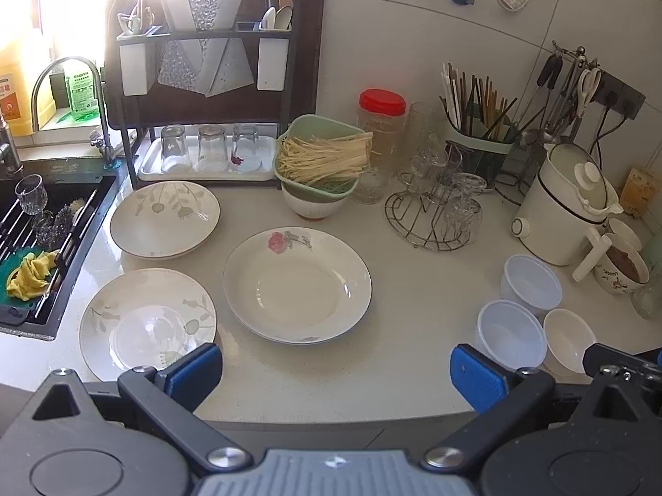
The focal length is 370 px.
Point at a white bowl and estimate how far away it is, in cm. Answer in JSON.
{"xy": [569, 336], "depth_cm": 52.8}
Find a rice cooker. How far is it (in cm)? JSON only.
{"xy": [569, 197], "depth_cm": 56.8}
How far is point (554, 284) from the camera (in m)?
0.573
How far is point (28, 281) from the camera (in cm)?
49.7
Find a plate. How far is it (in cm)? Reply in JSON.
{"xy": [294, 284], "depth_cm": 52.9}
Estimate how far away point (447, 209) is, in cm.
60.1
